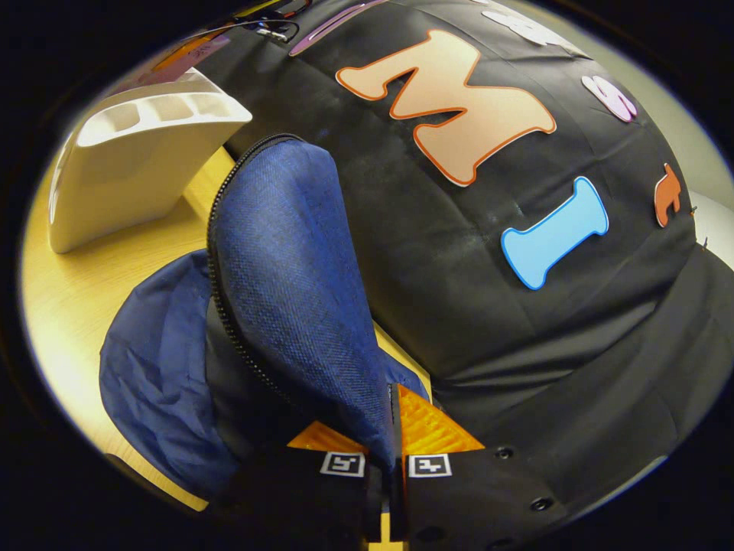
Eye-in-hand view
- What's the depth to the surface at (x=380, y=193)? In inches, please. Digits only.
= 17.6
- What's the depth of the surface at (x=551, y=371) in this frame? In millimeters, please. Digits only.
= 570
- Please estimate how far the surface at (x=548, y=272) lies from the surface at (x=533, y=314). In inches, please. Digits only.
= 5.0
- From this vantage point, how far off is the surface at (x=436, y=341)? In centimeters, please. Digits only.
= 56.4
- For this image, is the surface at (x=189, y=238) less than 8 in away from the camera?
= No
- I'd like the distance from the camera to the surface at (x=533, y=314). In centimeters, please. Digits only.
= 49.4
